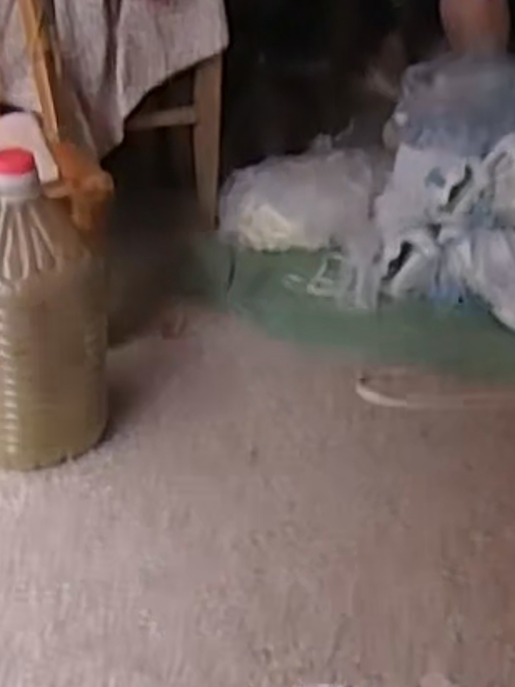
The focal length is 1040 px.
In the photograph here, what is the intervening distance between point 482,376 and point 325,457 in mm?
343

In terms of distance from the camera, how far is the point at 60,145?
5.219 ft

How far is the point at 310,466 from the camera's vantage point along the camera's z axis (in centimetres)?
143.1

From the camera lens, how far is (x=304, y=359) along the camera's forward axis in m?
1.65

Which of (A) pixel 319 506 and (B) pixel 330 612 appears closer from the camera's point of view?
(B) pixel 330 612

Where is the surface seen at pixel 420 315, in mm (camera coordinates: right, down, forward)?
(266, -43, 1746)

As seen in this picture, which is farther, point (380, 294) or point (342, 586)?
point (380, 294)

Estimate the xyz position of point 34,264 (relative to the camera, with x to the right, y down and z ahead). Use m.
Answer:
(-0.270, -0.096, 1.248)

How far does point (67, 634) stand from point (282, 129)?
1.33 meters

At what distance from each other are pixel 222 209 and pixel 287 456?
0.63 meters

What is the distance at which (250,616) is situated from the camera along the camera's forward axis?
47.58 inches

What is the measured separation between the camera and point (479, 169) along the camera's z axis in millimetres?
1671

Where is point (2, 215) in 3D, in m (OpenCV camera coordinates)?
(-0.305, -0.152, 1.234)

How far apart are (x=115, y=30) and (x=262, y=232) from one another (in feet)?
1.51

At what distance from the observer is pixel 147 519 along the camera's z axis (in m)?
1.33

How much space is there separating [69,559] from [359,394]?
1.772ft

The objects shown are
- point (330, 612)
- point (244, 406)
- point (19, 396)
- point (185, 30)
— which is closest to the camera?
point (330, 612)

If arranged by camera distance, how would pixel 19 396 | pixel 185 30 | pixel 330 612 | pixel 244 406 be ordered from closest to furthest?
pixel 330 612 < pixel 19 396 < pixel 244 406 < pixel 185 30

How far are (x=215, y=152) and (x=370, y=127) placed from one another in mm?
656

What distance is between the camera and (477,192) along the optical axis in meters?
1.68

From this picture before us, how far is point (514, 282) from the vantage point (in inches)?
67.46

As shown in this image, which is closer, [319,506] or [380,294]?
[319,506]

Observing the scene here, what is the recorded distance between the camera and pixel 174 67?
5.631ft
